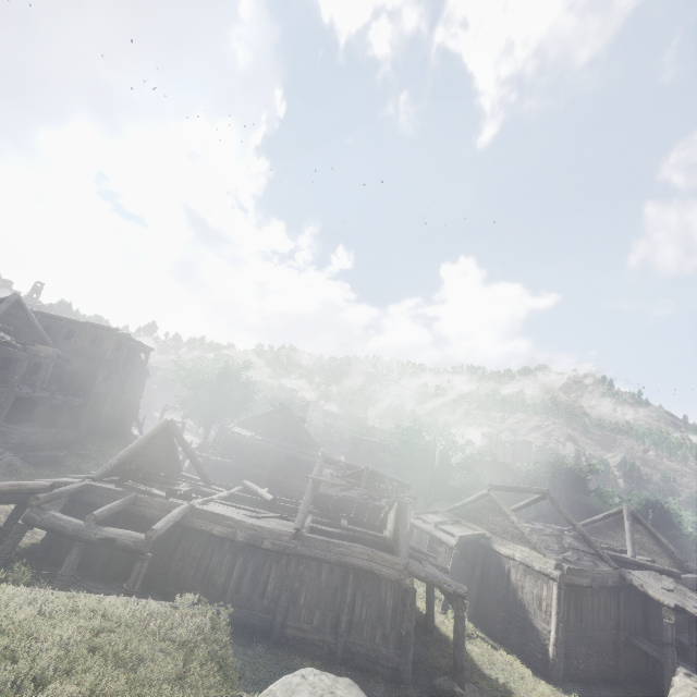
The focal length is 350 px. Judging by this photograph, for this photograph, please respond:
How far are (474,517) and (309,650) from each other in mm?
13910

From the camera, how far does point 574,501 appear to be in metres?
37.1

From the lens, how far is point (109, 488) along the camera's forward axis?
14.5m

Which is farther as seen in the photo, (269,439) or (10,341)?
(269,439)

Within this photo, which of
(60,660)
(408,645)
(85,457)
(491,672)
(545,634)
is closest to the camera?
(60,660)

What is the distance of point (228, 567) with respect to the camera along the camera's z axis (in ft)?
45.0

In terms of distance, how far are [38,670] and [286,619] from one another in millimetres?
10395

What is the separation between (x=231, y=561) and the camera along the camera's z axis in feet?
45.2

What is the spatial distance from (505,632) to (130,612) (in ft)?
65.1

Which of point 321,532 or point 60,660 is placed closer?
point 60,660

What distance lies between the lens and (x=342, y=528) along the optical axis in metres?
18.2

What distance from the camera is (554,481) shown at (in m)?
37.5

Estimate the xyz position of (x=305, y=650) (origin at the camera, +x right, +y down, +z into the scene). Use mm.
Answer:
(-1540, 10820, 12477)

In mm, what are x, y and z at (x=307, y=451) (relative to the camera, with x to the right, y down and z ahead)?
(-3768, 9496, 32156)

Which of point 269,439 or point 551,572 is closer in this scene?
point 551,572

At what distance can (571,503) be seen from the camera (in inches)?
1467

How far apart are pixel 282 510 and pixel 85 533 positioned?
10350mm

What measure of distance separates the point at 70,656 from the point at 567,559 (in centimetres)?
2104

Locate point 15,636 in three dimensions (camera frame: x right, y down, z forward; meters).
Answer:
(-4.90, 4.24, 5.13)

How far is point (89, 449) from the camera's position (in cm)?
2842

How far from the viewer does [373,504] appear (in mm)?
21062

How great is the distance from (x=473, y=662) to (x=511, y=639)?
160 inches

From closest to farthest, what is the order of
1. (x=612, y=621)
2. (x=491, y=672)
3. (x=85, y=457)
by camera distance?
(x=491, y=672)
(x=612, y=621)
(x=85, y=457)
